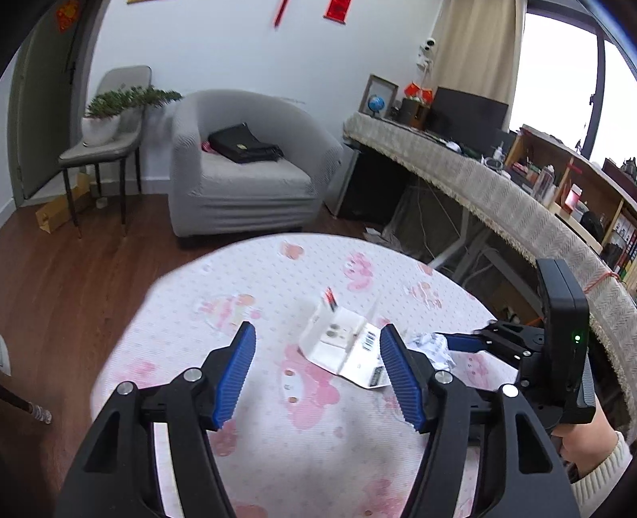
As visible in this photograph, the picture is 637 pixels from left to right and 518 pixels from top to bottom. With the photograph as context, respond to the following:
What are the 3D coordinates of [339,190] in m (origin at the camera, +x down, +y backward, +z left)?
(-0.452, -1.576, -0.137)

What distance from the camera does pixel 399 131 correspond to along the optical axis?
3.621 ft

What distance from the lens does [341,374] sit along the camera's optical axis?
18.6 centimetres

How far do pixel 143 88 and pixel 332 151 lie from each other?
1067 mm

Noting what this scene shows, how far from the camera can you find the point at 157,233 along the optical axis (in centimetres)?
101.4

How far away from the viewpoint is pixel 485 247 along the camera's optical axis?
97.7 centimetres

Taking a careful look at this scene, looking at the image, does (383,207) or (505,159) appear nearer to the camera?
(505,159)

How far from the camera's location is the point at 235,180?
2.800 feet

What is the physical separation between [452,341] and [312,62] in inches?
61.55

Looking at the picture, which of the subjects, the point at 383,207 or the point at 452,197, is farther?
the point at 383,207

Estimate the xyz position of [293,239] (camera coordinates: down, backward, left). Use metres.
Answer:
(-0.026, -0.326, 0.033)

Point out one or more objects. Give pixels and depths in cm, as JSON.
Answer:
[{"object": "flattened carton", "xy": [343, 343], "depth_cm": 21.5}]

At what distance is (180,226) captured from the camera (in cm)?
88.8

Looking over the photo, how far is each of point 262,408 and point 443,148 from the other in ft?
3.578

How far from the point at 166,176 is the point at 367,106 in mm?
1373

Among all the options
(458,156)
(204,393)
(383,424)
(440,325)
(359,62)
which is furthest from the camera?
(359,62)

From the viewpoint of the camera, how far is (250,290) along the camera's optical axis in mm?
235

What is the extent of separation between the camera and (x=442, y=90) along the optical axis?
4.034 ft
